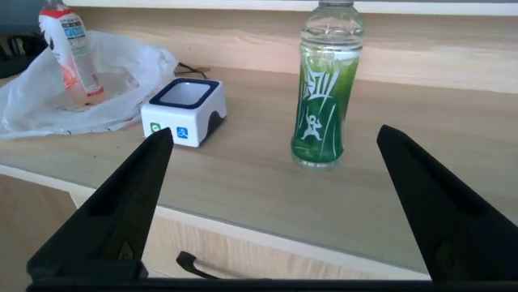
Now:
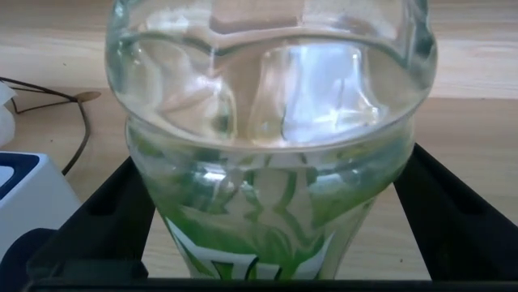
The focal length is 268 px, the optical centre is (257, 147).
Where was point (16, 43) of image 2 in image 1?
[164, 34]
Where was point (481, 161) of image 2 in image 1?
[445, 115]
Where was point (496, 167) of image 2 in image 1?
[452, 118]
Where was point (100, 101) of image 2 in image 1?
[213, 73]
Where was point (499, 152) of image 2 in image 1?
[459, 112]
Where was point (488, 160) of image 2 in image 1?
[449, 115]
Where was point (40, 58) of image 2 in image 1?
[175, 44]
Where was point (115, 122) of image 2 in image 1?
[226, 82]
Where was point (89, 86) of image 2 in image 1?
[202, 64]
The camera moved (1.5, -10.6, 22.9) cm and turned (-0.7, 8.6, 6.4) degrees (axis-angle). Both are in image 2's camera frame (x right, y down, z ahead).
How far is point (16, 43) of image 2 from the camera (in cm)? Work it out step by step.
Same point in image 1: (164, 34)
Lens distortion: small
With the camera's turn undone = (164, 34) rotated by (0.7, -8.6, -6.4) degrees = (102, 36)
Parallax in x = 102 − 16 = 86 px
Pixels from centre = 102 − 257 = -155 px
Depth = (focal length × move right − pixels from centre × move ahead) / parallax = (268 × 1.5 − (-155) × 22.9) / 86 = (402 − (-3549.5)) / 86 = 3951.5 / 86 = 45.9 cm
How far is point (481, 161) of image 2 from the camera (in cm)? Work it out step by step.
Same point in image 1: (445, 115)
Lens distortion: small
With the camera's turn undone = (445, 115) rotated by (0.7, -8.6, -6.4) degrees = (386, 98)
Parallax in x = 386 − 481 = -95 px
Pixels from centre = 386 − 257 = 129 px
Depth = (focal length × move right − pixels from centre × move ahead) / parallax = (268 × 1.5 − 129 × 22.9) / (-95) = (402 − 2954.1) / (-95) = -2552.1 / (-95) = 26.9 cm
